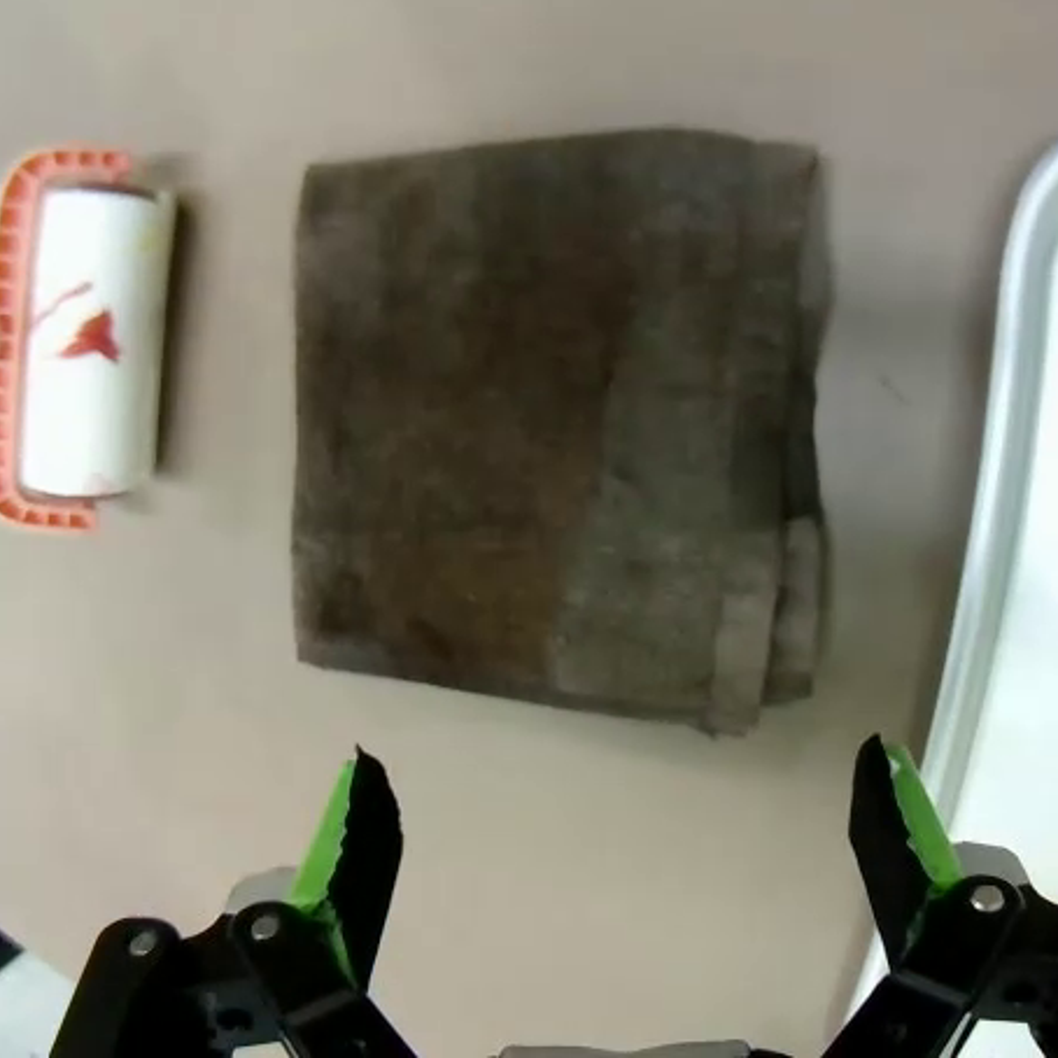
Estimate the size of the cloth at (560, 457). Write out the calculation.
Actual size ≈ 16.4 cm
Endpoints: (559, 703), (563, 137)
Size in pixels = √((563 − 559)² + (703 − 137)²) = 566 px
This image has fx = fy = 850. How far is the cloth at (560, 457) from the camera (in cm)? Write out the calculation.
Distance = focal length × actual size ÷ size in pixels = 850 × 16.4 ÷ 566 = 24.6 cm
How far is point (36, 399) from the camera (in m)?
0.24
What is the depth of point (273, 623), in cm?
29.3
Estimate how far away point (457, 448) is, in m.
0.25
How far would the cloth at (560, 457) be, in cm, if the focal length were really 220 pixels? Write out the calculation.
Distance = focal length × actual size ÷ size in pixels = 220 × 16.4 ÷ 566 = 6.4 cm
